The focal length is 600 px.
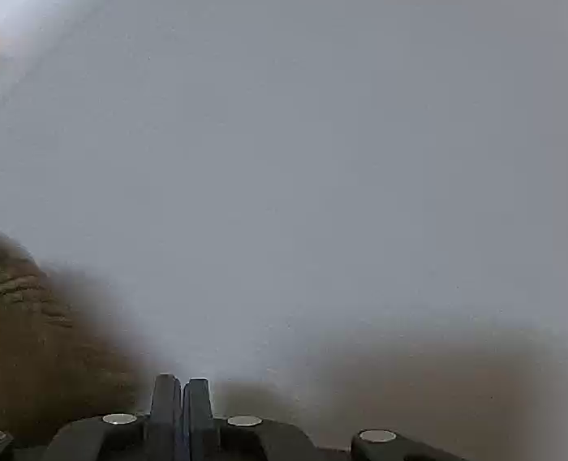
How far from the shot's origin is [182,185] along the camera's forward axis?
24.1 cm

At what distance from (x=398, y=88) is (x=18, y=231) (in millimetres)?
179

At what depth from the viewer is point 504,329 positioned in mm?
216

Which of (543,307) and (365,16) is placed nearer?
(543,307)

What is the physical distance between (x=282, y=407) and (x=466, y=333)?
0.240 ft

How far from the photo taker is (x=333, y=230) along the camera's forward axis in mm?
233

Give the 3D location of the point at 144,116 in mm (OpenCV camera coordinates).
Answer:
(-60, -51, 259)

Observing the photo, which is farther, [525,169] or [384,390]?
[525,169]

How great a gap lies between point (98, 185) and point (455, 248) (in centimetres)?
14.6

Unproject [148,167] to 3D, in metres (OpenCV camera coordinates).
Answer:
(-0.055, -0.026, 0.245)

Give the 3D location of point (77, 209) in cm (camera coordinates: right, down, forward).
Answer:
(-8.3, -0.9, 23.5)

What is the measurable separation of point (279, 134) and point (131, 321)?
101 mm

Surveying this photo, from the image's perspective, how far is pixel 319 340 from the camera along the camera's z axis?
0.693 feet

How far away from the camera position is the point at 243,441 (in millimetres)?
100

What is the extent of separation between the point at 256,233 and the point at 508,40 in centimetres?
17.6

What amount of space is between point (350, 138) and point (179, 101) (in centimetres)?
7.7

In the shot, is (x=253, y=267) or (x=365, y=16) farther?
(x=365, y=16)

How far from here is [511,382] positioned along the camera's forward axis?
0.205 metres

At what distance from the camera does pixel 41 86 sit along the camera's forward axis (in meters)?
0.268

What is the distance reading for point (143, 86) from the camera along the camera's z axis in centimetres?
26.7

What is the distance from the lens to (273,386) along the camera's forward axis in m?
0.202
